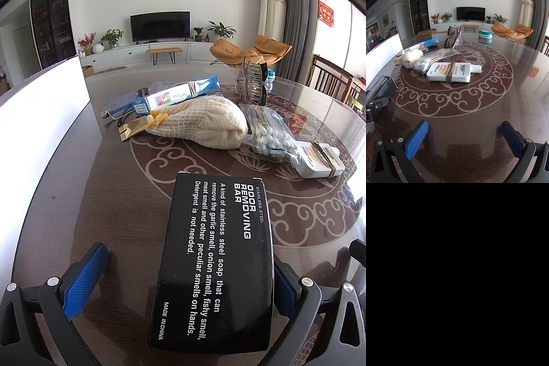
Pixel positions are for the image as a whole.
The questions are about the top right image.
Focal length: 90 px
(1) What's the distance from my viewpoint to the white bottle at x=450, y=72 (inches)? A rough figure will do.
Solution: Approximately 6 in.
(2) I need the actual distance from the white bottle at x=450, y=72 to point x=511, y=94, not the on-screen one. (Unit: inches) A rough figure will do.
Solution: Approximately 5 in.
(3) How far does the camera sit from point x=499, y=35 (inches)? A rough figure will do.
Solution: Approximately 53 in.
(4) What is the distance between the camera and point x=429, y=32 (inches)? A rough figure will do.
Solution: Approximately 87 in.
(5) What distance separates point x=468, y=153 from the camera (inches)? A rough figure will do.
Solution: Approximately 3 in.
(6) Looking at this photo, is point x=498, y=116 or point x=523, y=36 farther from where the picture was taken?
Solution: Point x=523, y=36.
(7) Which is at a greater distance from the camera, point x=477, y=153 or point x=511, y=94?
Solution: Point x=511, y=94.
